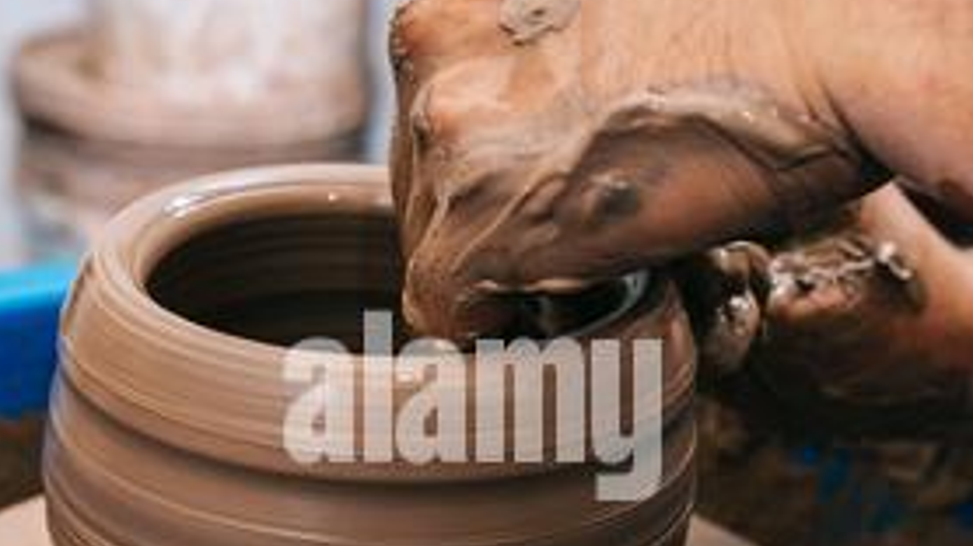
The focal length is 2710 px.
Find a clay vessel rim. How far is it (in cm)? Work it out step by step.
Pixel: (278, 201)
Edges: (103, 236), (663, 278)
Size in pixels = √((663 - 103)² + (278 - 236)²) = 562 px
Physical size ≈ 14.1 cm
Depth = focal length × physical size / size in pixels = 2710 × 14.1 / 562 = 68.0 cm
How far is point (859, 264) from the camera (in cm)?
75.0
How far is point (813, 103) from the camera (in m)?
0.61
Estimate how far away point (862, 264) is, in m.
0.75
